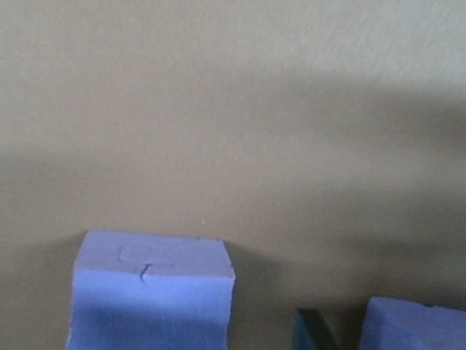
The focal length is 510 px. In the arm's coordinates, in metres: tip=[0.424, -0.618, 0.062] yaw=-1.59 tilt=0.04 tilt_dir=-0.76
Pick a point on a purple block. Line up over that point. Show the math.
Purple block: at (151, 296)
Spot straight below the gripper: (146, 322)
Gap right in the picture ≈ 0.002 m
Gap up in the picture ≈ 0.009 m
Picture right, in the arm's axes = (cos(yaw), sin(yaw)) = (cos(-1.59), sin(-1.59)) = (-0.019, -1.000)
Picture up, in the arm's axes = (-sin(yaw), cos(yaw)) = (1.000, -0.019)
Move = gap right × picture right + gap up × picture up = 0.002 × (-0.019, -1.000) + 0.009 × (1.000, -0.019) = (0.009, -0.002) m
Goal = tip + move = (0.424, -0.618) + (0.009, -0.002) = (0.433, -0.620) m
Distance to move = √(0.009² + (-0.002)²) = 0.009 m
Lined up to begin with (within 0.02 m)? 0.009 < 0.02, so yes
